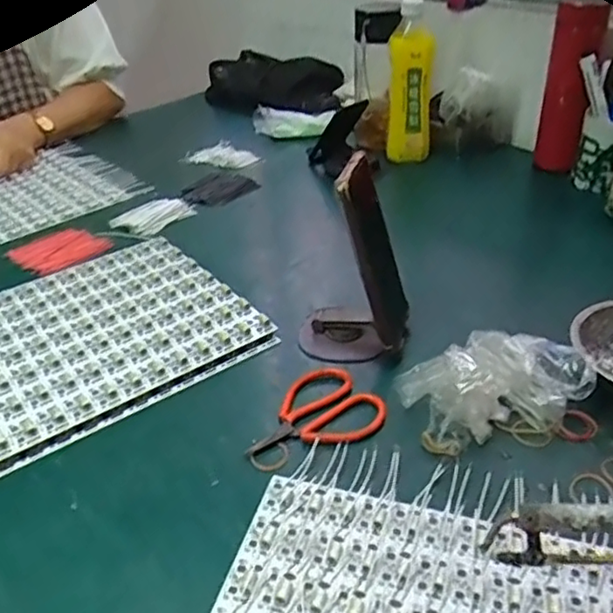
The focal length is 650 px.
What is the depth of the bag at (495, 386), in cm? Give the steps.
Edges: (400, 401), (597, 377)
Physical size ~ 15.4 cm
Size in pixels = sqrt((597 - 400)**2 + (401 - 377)**2) = 198 px
Distance from the camera = focal length * physical size / size in pixels = 650 * 15.4 / 198 = 50.6 cm
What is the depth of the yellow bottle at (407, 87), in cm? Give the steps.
Edges: (413, 27), (408, 162)
Physical size ~ 18.3 cm
Size in pixels = sqrt((413 - 408)**2 + (162 - 27)**2) = 135 px
Distance from the camera = focal length * physical size / size in pixels = 650 * 18.3 / 135 = 88.1 cm
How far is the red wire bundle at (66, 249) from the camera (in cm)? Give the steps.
Edges: (21, 267), (104, 237)
Physical size ~ 10.7 cm
Size in pixels = sqrt((104 - 21)**2 + (267 - 237)**2) = 88 px
Distance from the camera = focal length * physical size / size in pixels = 650 * 10.7 / 88 = 79.0 cm
